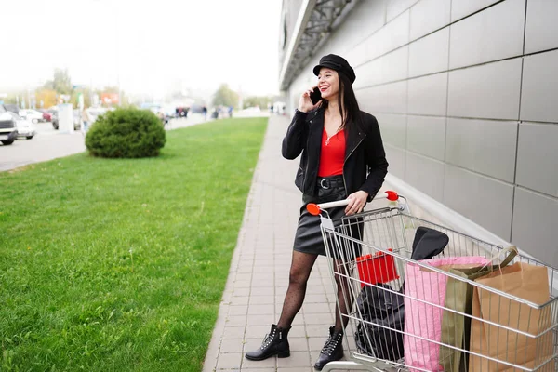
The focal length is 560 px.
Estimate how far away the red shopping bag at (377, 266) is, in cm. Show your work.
Edges: (358, 274), (395, 264)
True size ≈ 20.4 cm
Size in pixels = sqrt((395 - 358)^2 + (274 - 264)^2) = 38 px
Distance = focal length * true size / size in pixels = 560 * 20.4 / 38 = 300.6 cm
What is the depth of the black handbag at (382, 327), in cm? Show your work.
Edges: (381, 284), (379, 358)
True size ≈ 38.0 cm
Size in pixels = sqrt((381 - 379)^2 + (358 - 284)^2) = 74 px
Distance = focal length * true size / size in pixels = 560 * 38.0 / 74 = 287.6 cm
